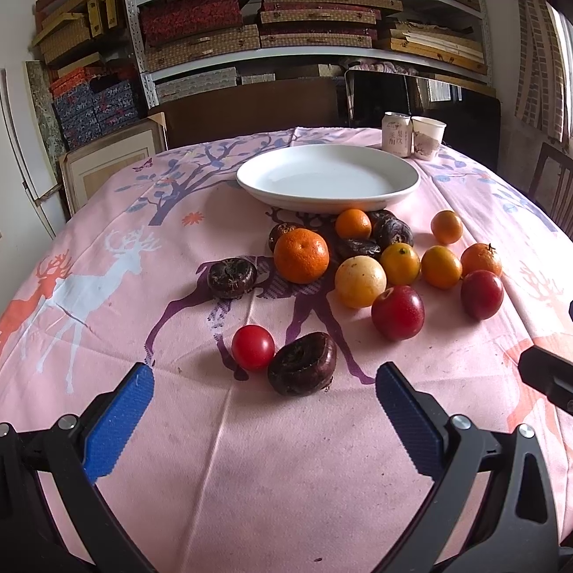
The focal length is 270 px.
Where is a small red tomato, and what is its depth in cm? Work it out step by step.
Location: (254, 345)
Edges: (253, 325), (253, 370)
Size in pixels = 370 - 325 = 45 px
Actual size ~ 3.0 cm
Distance = focal length * actual size / size in pixels = 270 * 3.0 / 45 = 18.0 cm
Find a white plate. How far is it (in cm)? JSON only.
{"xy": [322, 177], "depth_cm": 38.2}
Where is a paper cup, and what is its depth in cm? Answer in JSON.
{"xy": [427, 132], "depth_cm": 38.7}
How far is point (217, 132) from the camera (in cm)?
110.9
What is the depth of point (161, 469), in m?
0.13
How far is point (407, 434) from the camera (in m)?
0.07
